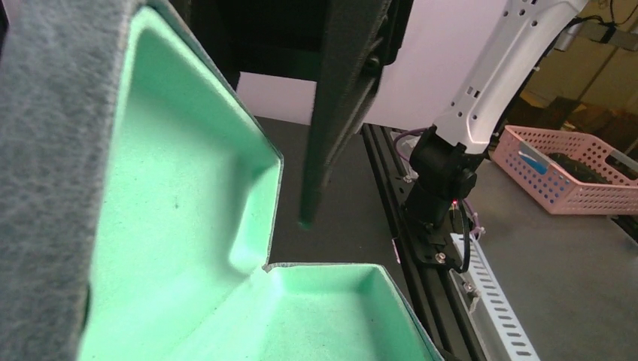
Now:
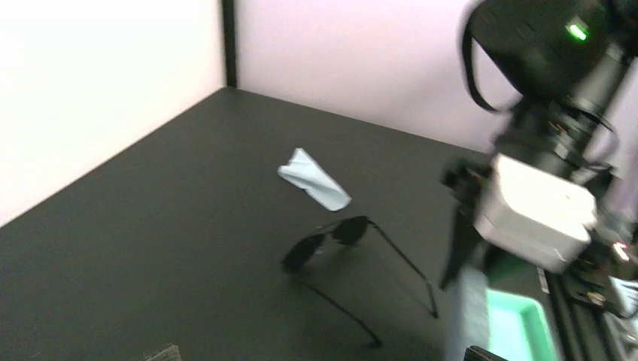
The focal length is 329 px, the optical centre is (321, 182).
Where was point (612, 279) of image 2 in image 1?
[451, 235]
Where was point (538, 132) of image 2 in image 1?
moved
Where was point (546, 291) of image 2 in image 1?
[399, 262]
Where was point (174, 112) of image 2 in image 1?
out of view
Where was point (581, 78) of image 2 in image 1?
moved
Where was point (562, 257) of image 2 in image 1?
moved
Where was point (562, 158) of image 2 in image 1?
moved
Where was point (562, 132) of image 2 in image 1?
moved
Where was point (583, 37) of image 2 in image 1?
moved
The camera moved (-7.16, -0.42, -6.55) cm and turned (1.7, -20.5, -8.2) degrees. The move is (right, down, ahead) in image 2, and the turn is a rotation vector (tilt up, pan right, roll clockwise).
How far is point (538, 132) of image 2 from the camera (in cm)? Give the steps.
Same point in image 1: it moved, so can't triangulate
Depth by eye ~ 19.6 cm
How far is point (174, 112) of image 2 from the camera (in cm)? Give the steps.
Same point in image 1: out of view, so can't triangulate
Depth by eye ~ 69.6 cm
